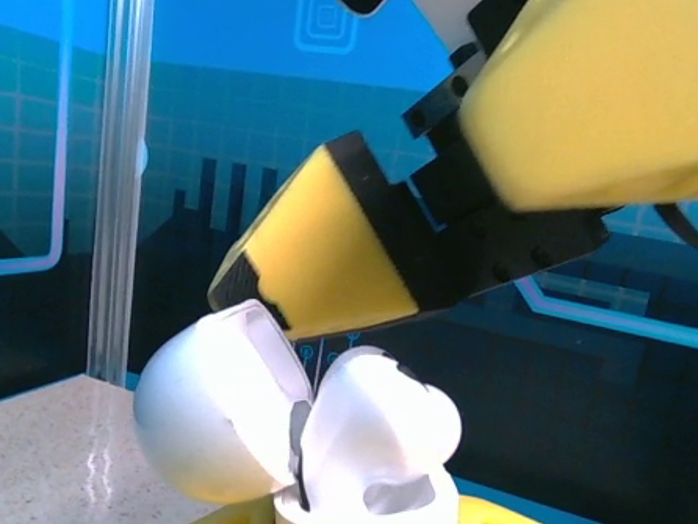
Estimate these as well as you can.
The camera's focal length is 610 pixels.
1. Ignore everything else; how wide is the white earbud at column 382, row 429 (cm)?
1.6 centimetres
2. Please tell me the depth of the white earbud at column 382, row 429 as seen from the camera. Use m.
0.070 metres
